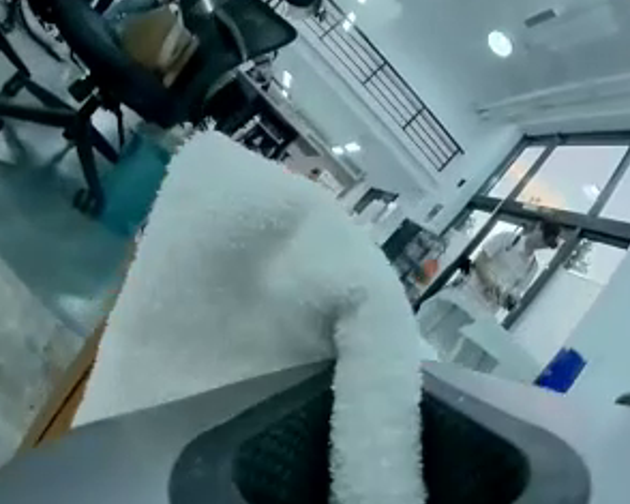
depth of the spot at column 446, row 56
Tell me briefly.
Close to 210.7in.
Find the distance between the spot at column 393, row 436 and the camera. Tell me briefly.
Close to 3.2in.
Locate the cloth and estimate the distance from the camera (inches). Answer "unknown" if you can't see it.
column 251, row 282, 4.1in
